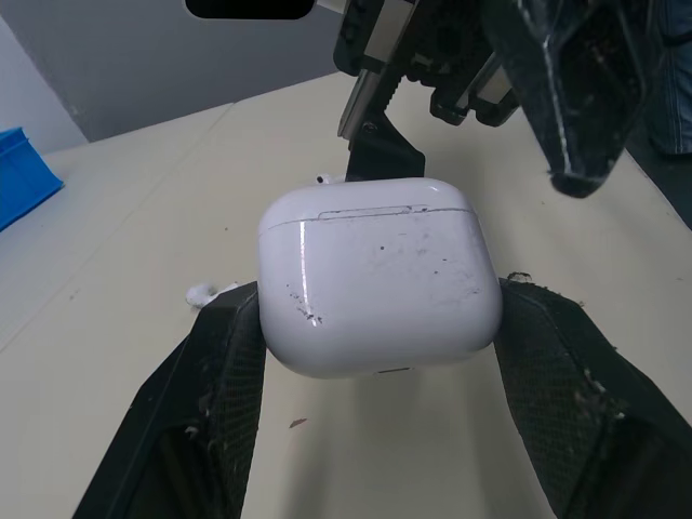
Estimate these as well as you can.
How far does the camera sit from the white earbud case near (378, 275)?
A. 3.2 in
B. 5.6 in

A.

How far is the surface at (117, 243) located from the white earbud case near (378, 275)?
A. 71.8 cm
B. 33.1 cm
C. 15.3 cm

B.

